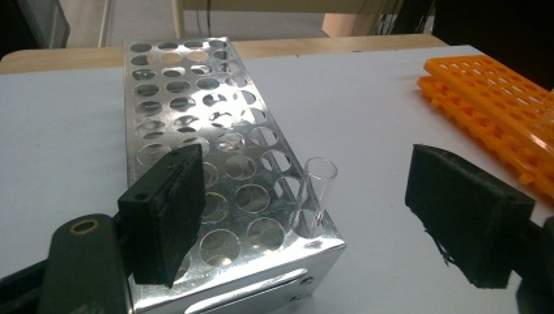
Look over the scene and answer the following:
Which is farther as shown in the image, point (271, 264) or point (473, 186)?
point (271, 264)

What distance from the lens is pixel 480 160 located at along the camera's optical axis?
0.325 m

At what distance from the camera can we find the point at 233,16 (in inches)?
86.30

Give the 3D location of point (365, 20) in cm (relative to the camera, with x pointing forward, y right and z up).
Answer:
(169.0, 52.8, 81.9)

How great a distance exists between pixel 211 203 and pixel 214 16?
2318 mm

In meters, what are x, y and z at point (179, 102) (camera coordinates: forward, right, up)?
(0.209, -0.072, 0.040)

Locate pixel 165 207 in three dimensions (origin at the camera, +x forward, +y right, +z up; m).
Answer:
(0.068, -0.027, -0.012)

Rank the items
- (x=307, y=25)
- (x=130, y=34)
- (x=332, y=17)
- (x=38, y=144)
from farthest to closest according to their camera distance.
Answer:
(x=307, y=25), (x=332, y=17), (x=130, y=34), (x=38, y=144)

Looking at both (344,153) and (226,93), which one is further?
(344,153)

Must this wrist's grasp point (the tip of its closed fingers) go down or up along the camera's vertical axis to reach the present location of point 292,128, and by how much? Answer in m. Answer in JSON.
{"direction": "up", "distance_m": 0.034}

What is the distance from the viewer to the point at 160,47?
263 millimetres

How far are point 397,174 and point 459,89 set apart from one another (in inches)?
6.05

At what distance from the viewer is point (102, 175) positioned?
0.245 m

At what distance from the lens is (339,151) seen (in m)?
0.306

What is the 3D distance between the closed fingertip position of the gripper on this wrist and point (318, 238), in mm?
55

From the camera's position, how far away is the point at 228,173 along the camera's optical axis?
0.551 feet

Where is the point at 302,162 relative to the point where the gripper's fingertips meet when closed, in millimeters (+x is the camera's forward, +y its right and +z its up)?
(174, 16, -4)

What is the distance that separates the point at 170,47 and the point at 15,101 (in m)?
0.182

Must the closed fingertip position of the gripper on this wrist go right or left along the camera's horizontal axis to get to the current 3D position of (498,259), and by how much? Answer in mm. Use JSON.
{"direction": "right", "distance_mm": 44}

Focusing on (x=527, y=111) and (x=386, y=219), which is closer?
(x=386, y=219)

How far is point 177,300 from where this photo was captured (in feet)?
0.393

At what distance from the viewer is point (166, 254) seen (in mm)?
69

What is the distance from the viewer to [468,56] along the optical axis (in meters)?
0.413

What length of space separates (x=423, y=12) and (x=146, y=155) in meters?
1.576

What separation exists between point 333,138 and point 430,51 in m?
0.350

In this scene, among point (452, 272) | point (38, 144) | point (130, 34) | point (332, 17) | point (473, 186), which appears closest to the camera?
point (473, 186)

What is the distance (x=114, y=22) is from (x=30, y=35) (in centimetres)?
94.4
